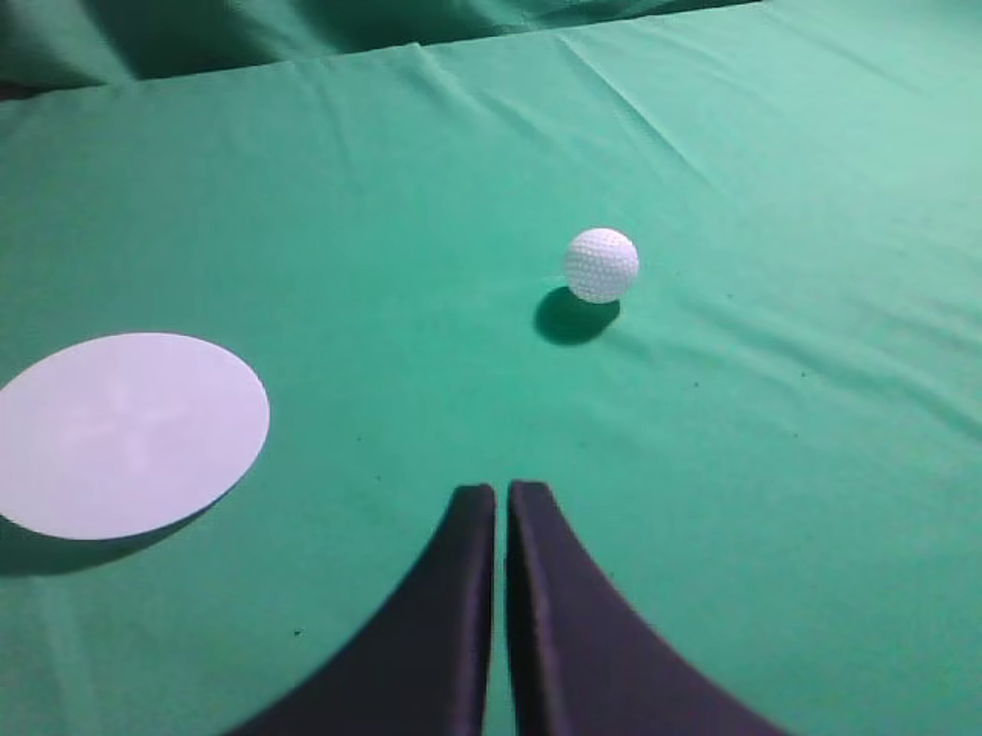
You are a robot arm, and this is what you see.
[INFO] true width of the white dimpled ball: 37mm
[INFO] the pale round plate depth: 334mm
